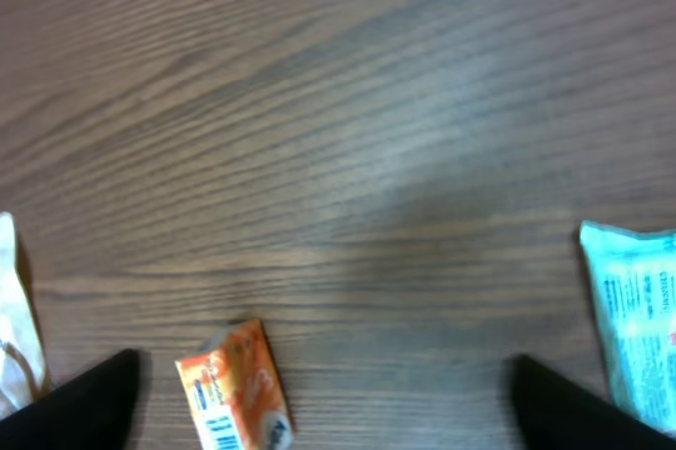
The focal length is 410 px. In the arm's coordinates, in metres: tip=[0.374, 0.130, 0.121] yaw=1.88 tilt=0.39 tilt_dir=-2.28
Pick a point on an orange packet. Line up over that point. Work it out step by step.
Orange packet: at (229, 379)
Going straight down, the gripper lands at: (380, 266)
Error right in the image ≈ -0.065 m
Error up in the image ≈ -0.049 m
Image right, in the arm's axes = (cos(yaw), sin(yaw)) = (cos(1.88), sin(1.88)) = (-0.304, 0.953)
Image up, in the arm's axes = (-sin(yaw), cos(yaw)) = (-0.953, -0.304)
Move = error right · image right + error up · image up = -0.065 · (-0.304, 0.953) + (-0.049) · (-0.953, -0.304) = (0.066, -0.047) m
Goal = tip + move = (0.374, 0.130) + (0.066, -0.047) = (0.440, 0.083) m
Length of the move = √(0.066² + (-0.047)²) = 0.081 m
Lined up already (within 0.02 m)? 0.081 ≥ 0.02, so no
